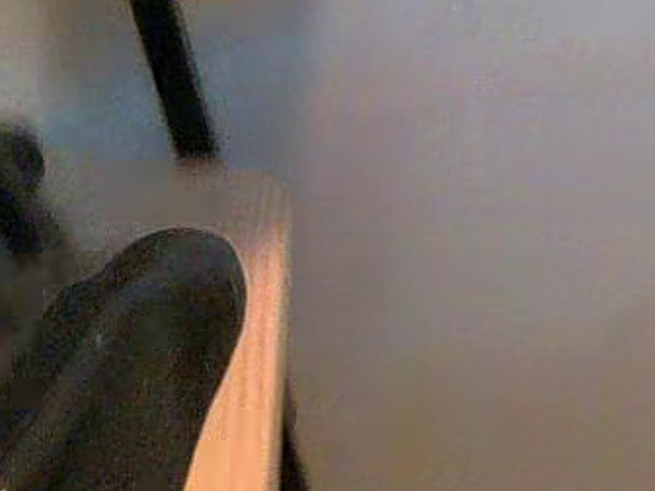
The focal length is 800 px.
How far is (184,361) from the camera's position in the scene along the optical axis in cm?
8.9

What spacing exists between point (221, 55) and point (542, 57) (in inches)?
7.01

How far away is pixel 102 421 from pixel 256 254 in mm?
278

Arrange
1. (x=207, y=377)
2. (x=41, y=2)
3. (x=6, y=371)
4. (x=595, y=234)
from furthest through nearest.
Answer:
(x=595, y=234)
(x=41, y=2)
(x=207, y=377)
(x=6, y=371)

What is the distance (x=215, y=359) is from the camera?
99 mm

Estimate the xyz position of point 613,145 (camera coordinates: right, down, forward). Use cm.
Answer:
(17.4, -6.0, 46.3)

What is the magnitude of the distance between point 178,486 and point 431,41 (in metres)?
0.370

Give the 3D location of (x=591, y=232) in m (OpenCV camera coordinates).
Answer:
(0.171, -0.008, 0.498)

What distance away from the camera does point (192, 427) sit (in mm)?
94

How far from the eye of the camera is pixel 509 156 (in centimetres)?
46.7

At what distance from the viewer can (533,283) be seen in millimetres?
520

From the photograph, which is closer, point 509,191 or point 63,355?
point 63,355

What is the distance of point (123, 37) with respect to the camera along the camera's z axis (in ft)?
1.375

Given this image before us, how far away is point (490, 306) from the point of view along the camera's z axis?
0.530m

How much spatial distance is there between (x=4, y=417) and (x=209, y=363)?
3.3 centimetres

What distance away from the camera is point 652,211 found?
488 millimetres

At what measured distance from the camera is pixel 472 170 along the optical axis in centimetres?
47.2

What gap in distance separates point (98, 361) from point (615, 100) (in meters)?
0.430

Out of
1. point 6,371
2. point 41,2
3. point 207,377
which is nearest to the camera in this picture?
point 6,371

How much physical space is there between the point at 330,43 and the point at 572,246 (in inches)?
8.17

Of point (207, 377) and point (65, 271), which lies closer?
point (207, 377)

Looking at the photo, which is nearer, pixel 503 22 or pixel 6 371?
pixel 6 371

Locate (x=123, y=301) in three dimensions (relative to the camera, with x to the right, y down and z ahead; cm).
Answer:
(-1.9, 0.5, 7.9)
